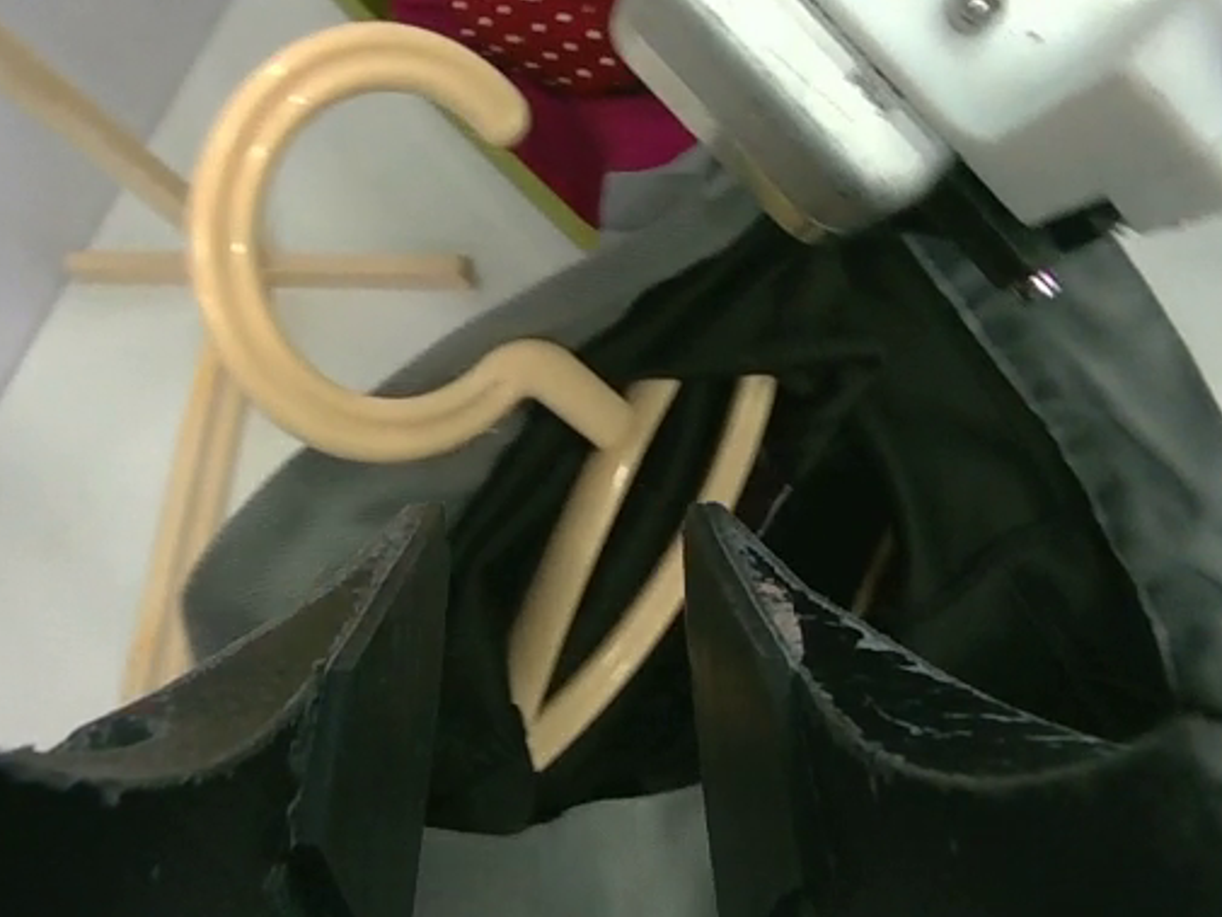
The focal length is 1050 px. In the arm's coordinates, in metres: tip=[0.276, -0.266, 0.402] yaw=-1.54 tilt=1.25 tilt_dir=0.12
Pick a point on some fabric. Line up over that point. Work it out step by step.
Fabric: at (1140, 506)
Spot straight below the gripper: (644, 583)
Gap right in the picture: about 0.104 m
Gap up in the picture: about 0.021 m
Picture right, in the arm's axes = (cos(yaw), sin(yaw)) = (cos(-1.54), sin(-1.54)) = (0.031, -1.000)
Picture up, in the arm's axes = (-sin(yaw), cos(yaw)) = (1.000, 0.031)
Move = gap right * picture right + gap up * picture up = 0.104 * (0.031, -1.000) + 0.021 * (1.000, 0.031) = (0.024, -0.103) m
Goal = tip + move = (0.276, -0.266) + (0.024, -0.103) = (0.300, -0.369) m
Length of the move = sqrt(0.024^2 + (-0.103)^2) = 0.106 m
Lined up to begin with (within 0.02 m)? 0.106 >= 0.02, so no
